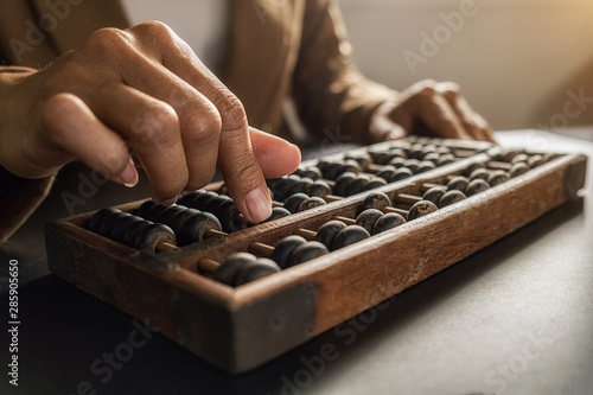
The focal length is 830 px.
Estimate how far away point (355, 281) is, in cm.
38.2
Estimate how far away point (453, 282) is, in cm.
42.6
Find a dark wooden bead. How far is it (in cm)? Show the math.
Location: (255, 271)
Edge pixels: (234, 281), (275, 263)
Size in pixels = √((275 − 234)² + (281 − 263)²) = 45 px
Real size ≈ 2.0 cm
Distance = focal length × real size ÷ size in pixels = 830 × 2.0 ÷ 45 = 36.9 cm
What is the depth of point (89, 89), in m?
0.401
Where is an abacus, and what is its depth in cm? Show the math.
Location: (306, 241)
Edge pixels: (64, 279), (581, 174)
Size in pixels = √((581 − 64)² + (279 − 174)²) = 528 px
Real size ≈ 26.8 cm
Distance = focal length × real size ÷ size in pixels = 830 × 26.8 ÷ 528 = 42.1 cm
